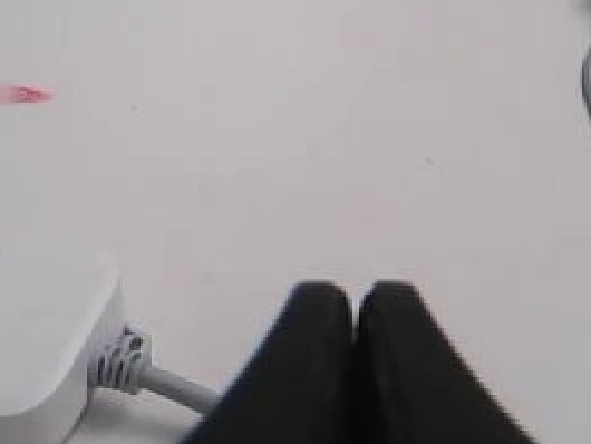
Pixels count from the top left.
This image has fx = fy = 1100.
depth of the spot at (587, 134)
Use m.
It's about 0.461 metres away.
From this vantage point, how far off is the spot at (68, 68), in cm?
I'd say 48.3 centimetres.
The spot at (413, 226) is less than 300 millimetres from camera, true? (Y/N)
N
